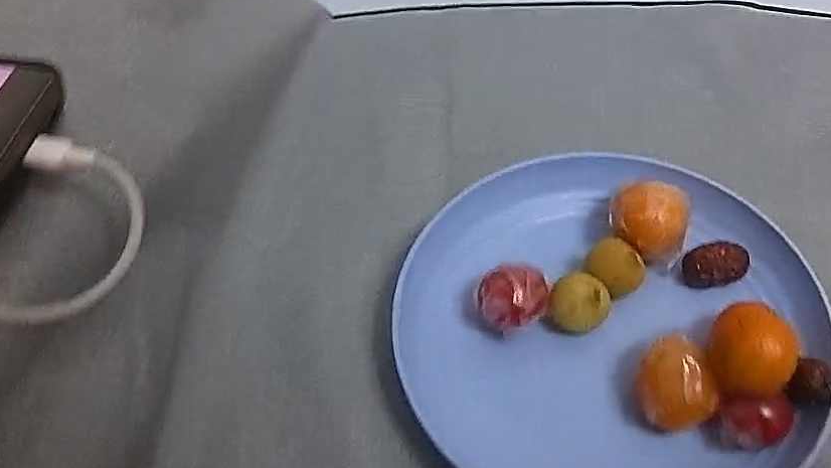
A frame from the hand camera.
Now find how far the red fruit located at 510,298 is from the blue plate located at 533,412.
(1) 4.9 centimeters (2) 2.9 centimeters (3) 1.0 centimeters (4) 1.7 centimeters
(1) 4.9 centimeters
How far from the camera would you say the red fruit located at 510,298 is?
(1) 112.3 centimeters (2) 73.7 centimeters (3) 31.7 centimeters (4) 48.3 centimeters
(3) 31.7 centimeters
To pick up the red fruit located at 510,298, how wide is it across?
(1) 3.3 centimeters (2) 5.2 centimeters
(1) 3.3 centimeters
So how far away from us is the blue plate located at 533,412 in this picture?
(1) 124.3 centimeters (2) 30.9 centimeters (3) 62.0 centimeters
(2) 30.9 centimeters
